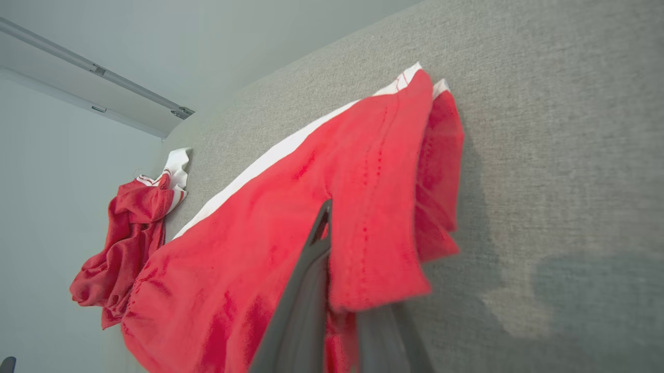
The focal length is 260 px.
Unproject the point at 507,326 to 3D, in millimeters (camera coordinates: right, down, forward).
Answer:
(66, 54, 94)

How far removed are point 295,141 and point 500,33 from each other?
14.3 centimetres

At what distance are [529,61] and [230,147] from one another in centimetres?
25.4

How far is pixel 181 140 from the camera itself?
39.0 centimetres

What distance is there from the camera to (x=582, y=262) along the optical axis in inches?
3.43

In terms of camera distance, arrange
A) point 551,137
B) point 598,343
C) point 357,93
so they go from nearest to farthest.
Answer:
point 598,343 → point 551,137 → point 357,93

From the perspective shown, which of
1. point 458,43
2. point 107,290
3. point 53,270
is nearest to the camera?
point 458,43

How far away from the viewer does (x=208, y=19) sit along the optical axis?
0.50m

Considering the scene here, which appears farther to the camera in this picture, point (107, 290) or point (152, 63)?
point (152, 63)

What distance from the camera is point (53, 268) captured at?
1.849ft

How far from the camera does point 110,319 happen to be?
0.31m

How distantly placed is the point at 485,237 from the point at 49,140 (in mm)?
914

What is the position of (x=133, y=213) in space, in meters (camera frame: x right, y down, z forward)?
(-0.242, 0.036, 0.306)

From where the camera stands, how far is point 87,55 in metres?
0.63

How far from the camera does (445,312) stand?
10.8 cm

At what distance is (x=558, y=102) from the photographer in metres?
0.11

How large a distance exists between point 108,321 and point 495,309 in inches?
16.78

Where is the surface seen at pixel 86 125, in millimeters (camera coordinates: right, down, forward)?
(-659, -159, 662)

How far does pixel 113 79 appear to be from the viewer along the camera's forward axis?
71.1 centimetres

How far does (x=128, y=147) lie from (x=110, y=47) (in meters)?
0.27

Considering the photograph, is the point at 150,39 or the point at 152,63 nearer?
the point at 150,39

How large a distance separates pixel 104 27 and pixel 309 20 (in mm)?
464

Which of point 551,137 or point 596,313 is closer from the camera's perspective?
point 596,313
